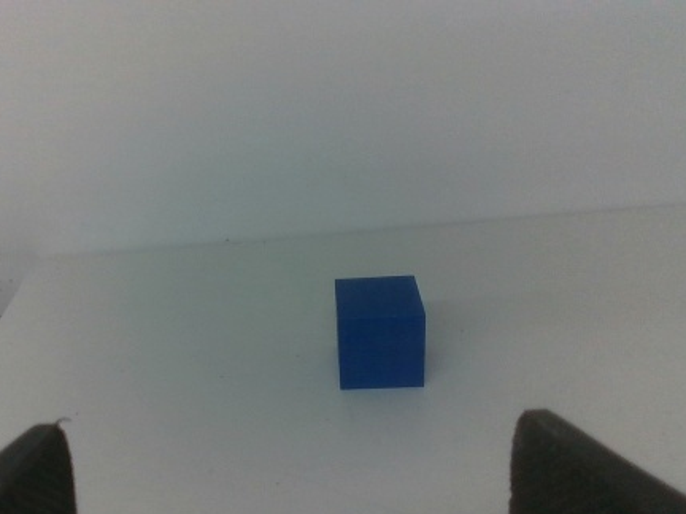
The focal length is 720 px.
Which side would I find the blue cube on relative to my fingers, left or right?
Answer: right
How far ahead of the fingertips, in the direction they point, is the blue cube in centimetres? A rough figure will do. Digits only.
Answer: 28
